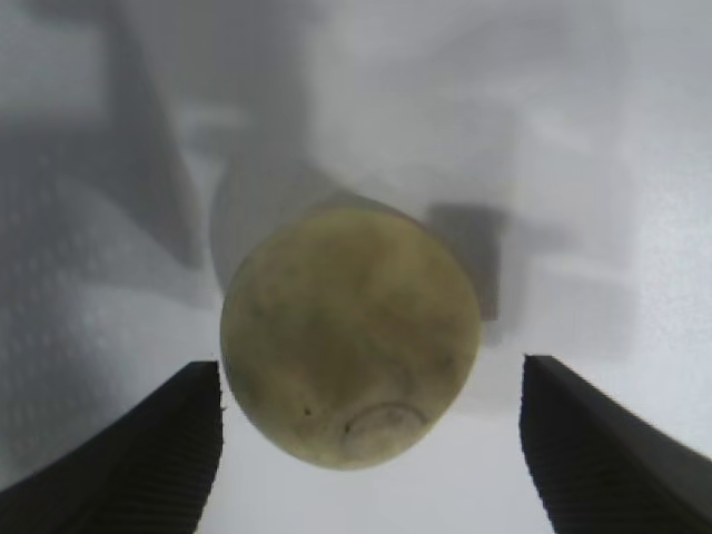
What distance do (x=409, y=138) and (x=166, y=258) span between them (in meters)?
0.08

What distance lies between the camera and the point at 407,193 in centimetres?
15.6

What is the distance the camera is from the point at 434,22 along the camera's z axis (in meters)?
0.15

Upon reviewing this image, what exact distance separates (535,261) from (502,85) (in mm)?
47

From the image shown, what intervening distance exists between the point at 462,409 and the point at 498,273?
42mm

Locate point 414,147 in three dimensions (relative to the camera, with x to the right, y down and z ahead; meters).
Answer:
(0.015, -0.029, 0.154)

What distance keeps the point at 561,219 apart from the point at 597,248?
0.48 inches

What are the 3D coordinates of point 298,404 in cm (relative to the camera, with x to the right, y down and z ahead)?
(-1.3, 3.1, 12.0)

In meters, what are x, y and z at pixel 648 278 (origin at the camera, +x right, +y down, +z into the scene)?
(0.075, 0.006, 0.151)

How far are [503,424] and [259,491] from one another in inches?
3.19

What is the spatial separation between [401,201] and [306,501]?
0.10 m

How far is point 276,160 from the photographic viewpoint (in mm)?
161

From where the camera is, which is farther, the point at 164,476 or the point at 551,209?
the point at 551,209

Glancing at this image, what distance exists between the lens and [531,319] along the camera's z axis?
0.518ft

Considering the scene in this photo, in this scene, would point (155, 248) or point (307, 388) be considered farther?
point (155, 248)

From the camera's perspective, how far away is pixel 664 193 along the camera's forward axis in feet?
0.48

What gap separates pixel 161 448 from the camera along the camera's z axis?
0.297 feet

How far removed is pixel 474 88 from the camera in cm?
14.8

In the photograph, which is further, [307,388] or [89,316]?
[89,316]

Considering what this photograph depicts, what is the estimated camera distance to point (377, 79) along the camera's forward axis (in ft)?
0.50

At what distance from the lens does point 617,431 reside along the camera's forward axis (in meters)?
0.09
